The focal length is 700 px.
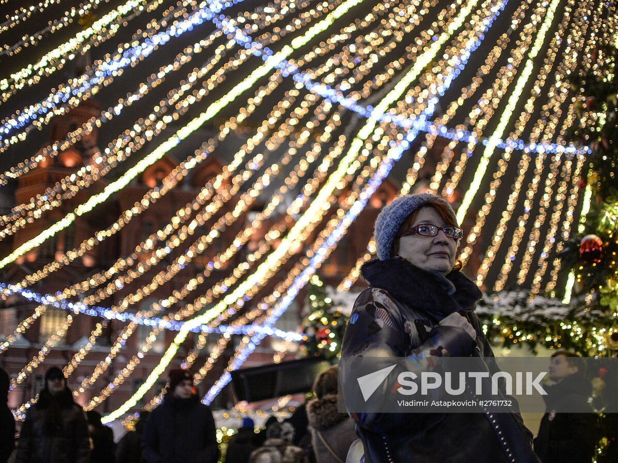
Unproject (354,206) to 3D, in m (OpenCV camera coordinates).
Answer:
(0.75, -0.42, 11.67)

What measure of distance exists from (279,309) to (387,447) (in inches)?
447

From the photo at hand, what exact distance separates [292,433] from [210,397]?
21.8 m

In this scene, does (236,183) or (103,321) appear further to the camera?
(103,321)

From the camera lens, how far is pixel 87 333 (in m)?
32.0

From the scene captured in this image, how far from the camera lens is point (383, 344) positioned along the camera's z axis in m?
2.32

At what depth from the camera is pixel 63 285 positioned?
3226cm

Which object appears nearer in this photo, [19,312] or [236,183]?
[236,183]

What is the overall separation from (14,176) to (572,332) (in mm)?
6876

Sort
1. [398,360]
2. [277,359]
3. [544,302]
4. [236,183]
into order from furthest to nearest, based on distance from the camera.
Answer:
1. [277,359]
2. [236,183]
3. [544,302]
4. [398,360]

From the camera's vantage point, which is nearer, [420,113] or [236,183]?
[420,113]

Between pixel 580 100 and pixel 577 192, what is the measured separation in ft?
9.63

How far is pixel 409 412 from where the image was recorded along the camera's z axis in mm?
2239

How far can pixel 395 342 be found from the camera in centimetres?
235

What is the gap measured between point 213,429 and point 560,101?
543 cm

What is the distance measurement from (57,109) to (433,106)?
4388 millimetres

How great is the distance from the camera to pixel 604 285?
17.6 ft

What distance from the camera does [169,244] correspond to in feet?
49.7

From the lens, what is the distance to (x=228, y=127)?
1212cm

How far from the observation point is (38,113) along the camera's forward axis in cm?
746

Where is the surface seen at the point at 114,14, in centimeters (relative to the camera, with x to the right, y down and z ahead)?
(-182, -203, 661)

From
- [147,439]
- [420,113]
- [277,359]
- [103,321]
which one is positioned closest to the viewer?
[147,439]

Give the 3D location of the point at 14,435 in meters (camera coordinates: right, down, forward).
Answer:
(-2.15, 1.49, 5.15)
